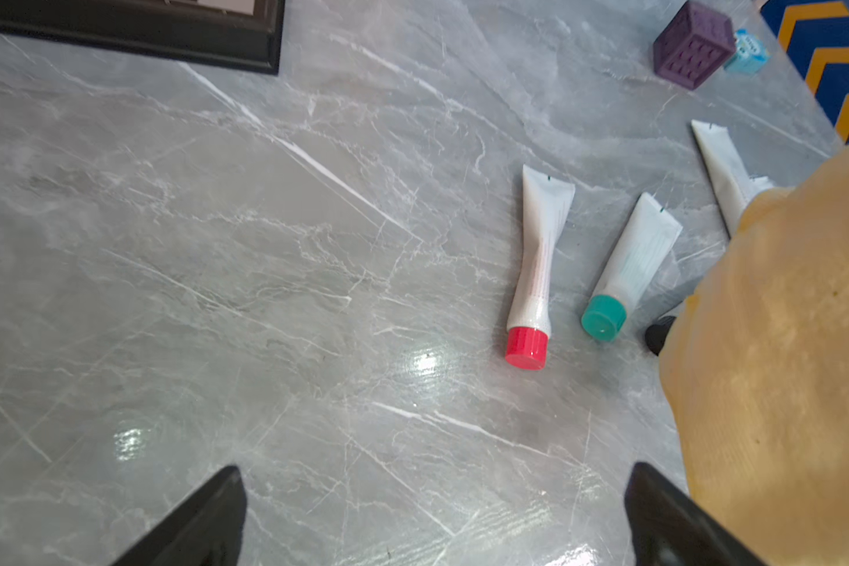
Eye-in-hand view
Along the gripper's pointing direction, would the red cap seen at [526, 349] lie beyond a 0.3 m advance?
No

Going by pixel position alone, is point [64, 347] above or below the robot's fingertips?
Point [64, 347] appears above the robot's fingertips in the photo.

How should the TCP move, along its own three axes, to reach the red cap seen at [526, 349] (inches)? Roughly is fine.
You'd move 2 in right, 3 in down and 6 in forward.

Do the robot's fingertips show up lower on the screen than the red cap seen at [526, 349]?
Yes.

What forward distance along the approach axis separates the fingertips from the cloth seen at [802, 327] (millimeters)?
About 74 mm along the axis.

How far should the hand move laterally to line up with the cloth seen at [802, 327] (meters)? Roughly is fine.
Probably 0.15 m right.

